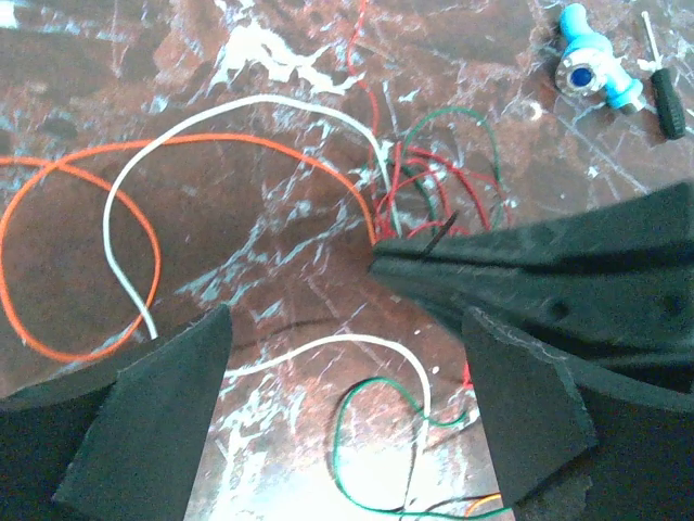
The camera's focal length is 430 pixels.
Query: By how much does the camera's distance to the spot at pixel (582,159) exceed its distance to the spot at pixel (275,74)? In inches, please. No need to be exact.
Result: Around 4 inches.
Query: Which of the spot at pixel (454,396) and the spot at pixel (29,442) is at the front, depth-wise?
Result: The spot at pixel (29,442).
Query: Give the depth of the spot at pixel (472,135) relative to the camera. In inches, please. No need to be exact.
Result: Around 12 inches.
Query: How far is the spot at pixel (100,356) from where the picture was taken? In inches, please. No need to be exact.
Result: Around 7 inches.
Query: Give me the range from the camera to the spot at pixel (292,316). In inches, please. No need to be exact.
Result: Around 8 inches.
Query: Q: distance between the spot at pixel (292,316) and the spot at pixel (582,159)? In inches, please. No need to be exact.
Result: Around 11 inches.
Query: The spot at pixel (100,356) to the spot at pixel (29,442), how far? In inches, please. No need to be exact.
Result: Around 5 inches.
